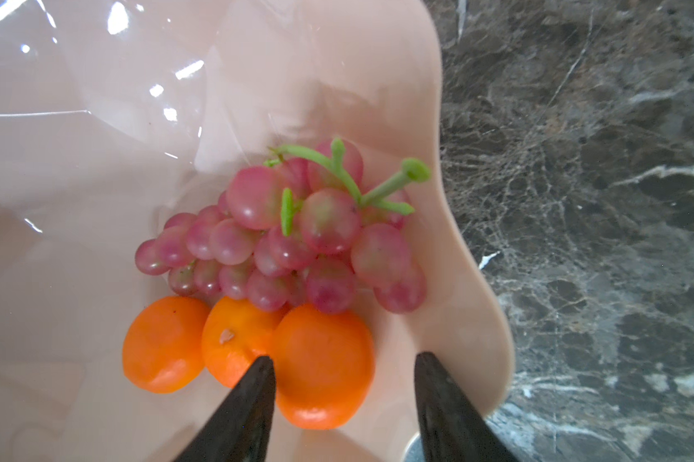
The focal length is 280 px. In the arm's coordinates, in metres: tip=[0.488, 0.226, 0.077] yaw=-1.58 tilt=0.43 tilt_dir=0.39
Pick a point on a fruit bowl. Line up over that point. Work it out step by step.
Fruit bowl: pixel (130, 79)
Spot straight below the gripper: (347, 351)
Offset right in the picture ≈ -0.105 m
Offset up in the picture ≈ 0.104 m
Picture right, in the arm's axes = (cos(yaw), sin(yaw)) = (cos(-1.58), sin(-1.58)) = (-0.009, -1.000)
Picture up, in the arm's axes = (-sin(yaw), cos(yaw)) = (1.000, -0.009)
Move = offset right × picture right + offset up × picture up = -0.105 × (-0.009, -1.000) + 0.104 × (1.000, -0.009) = (0.105, 0.104) m
New position = tip + move = (0.488, 0.226) + (0.105, 0.104) = (0.593, 0.330) m
Distance to move = √(0.105² + 0.104²) = 0.148 m
Lined up already (within 0.02 m)? 0.148 ≥ 0.02, so no
